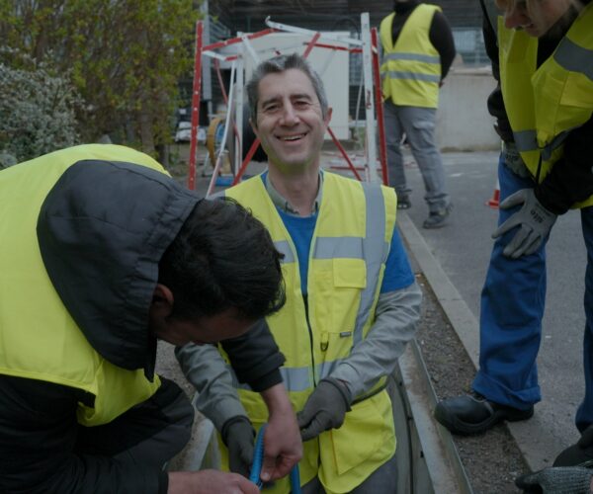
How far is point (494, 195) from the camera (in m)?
7.21
